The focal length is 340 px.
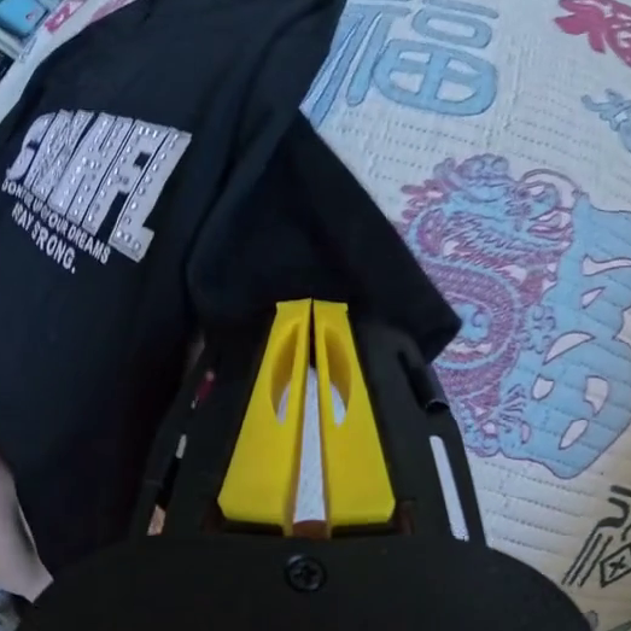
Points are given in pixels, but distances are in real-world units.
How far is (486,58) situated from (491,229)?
142 millimetres

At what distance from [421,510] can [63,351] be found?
12.47 inches

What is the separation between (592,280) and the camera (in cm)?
16.3

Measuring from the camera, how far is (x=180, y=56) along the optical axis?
10.17 inches

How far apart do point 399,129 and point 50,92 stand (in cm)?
50.3

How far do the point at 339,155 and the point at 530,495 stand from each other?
0.242 m

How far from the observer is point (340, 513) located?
0.059 m

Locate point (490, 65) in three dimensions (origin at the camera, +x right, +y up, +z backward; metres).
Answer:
(0.129, 0.181, -0.189)

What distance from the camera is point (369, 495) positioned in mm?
62

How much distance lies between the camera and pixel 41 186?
11.75 inches

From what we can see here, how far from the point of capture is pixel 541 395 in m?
0.164

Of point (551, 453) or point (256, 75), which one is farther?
point (256, 75)

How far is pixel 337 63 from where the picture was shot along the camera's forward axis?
21.8cm

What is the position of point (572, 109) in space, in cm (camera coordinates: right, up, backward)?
(18.3, 14.4, -17.2)

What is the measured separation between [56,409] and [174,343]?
15.9cm

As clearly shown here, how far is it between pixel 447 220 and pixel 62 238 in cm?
33.6

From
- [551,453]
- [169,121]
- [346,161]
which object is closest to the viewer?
[551,453]

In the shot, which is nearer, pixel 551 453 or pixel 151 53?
pixel 551 453

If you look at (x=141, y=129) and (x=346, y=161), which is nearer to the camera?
(x=346, y=161)

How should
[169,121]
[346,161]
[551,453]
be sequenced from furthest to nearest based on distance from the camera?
[169,121] → [346,161] → [551,453]

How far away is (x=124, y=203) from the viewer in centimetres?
24.8

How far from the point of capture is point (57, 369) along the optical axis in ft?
0.840

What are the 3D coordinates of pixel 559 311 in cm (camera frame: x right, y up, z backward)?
(14.0, 0.2, -16.6)
